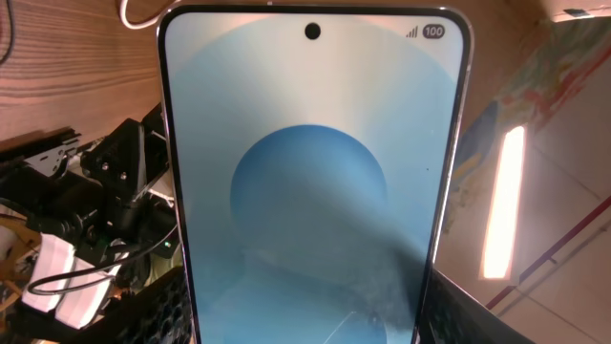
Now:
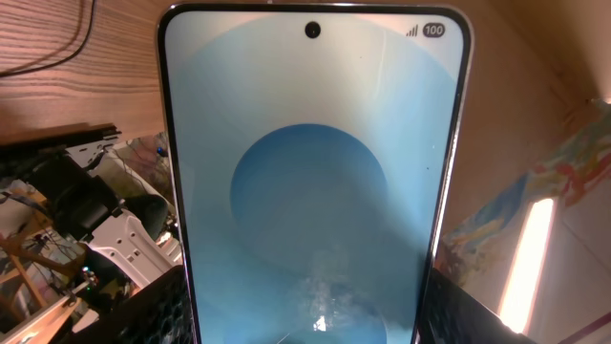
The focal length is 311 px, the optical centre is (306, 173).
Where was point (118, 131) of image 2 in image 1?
[78, 133]
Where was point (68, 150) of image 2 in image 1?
[27, 161]
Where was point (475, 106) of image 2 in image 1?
hidden
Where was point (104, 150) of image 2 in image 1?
[67, 155]
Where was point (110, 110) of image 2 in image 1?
[62, 113]
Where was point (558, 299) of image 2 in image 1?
[537, 218]
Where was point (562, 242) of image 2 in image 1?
[536, 165]
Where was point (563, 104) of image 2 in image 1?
[515, 30]
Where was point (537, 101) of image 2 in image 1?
[489, 31]
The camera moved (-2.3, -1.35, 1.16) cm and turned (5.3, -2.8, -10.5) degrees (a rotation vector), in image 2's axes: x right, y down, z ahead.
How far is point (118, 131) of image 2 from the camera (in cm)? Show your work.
Match in image 1: (78, 133)
Lens distortion: small
Without the rotation = (78, 133) rotated by (-5.3, 2.8, 10.5) degrees = (111, 125)
Parallax in x = 111 - 118 = -7 px, too small to triangulate
Estimated depth ≈ 58.7 cm
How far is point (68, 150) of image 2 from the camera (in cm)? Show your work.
Match in image 1: (27, 161)
Lens distortion: small
Without the rotation = (27, 161) rotated by (-5.3, 2.8, 10.5) degrees = (59, 143)
Parallax in x = 59 - 68 = -9 px, too small to triangulate
Estimated depth ≈ 47.5 cm
